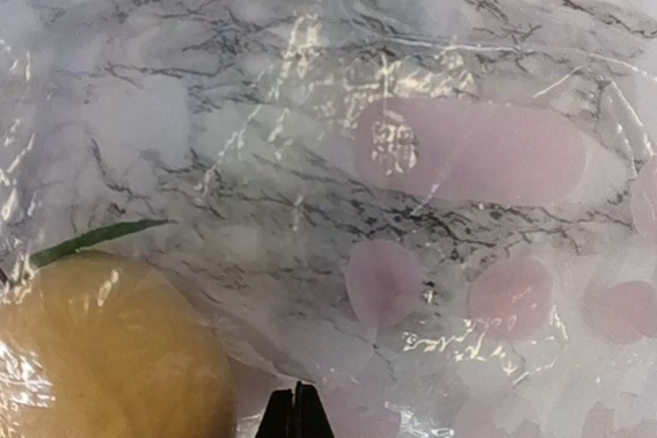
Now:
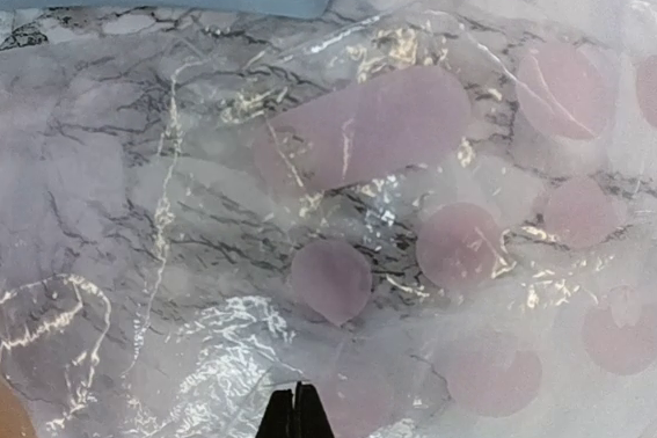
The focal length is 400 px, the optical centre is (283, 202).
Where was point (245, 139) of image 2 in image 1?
[335, 90]
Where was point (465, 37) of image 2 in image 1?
[558, 13]
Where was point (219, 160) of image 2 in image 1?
[305, 111]
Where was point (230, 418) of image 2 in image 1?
hidden
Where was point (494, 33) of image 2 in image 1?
[583, 12]
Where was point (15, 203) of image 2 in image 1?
[49, 151]
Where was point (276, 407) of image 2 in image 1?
on the gripper
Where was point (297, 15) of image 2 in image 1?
out of view
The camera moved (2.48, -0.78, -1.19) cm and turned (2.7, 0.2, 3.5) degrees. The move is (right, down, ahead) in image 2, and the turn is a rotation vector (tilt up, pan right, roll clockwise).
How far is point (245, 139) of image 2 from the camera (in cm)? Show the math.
Same point in image 1: (335, 90)
Lens distortion: small
Without the rotation = (335, 90) rotated by (-2.7, -0.2, -3.5) degrees = (327, 107)
Disparity in x = 327 - 245 = 82 px
Pixels from centre = 327 - 283 = 44 px
Depth = (focal length · move right - pixels from centre · move ahead) / disparity = (400 · 2.48 - 44 · (-1.19)) / 82 = (992 - (-52.36)) / 82 = 1044.36 / 82 = 12.7 cm
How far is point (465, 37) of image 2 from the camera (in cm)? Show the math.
Same point in image 1: (558, 13)
Lens distortion: too large to triangulate
Depth ≈ 11.0 cm
